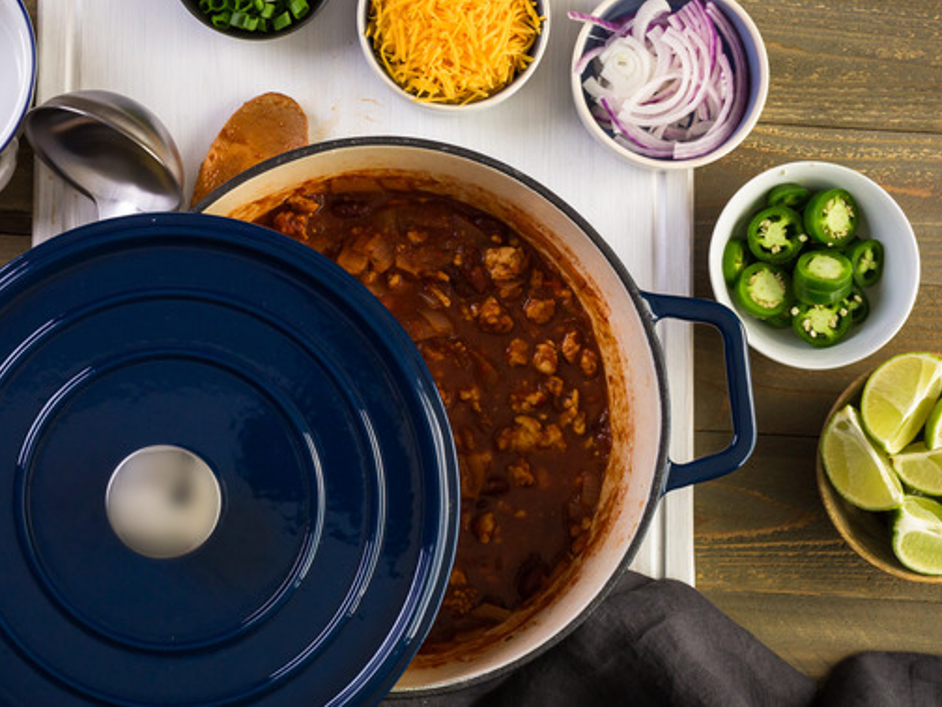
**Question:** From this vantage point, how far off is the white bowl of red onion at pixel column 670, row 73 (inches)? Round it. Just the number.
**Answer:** 24

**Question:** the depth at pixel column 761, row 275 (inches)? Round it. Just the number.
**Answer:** 24

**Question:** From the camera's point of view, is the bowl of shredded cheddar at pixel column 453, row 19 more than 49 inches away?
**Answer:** nope

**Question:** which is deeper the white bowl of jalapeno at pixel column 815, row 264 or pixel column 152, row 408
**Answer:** white bowl of jalapeno at pixel column 815, row 264

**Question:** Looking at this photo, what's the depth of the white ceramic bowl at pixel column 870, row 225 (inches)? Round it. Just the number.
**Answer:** 25

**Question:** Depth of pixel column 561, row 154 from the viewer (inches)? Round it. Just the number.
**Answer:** 25

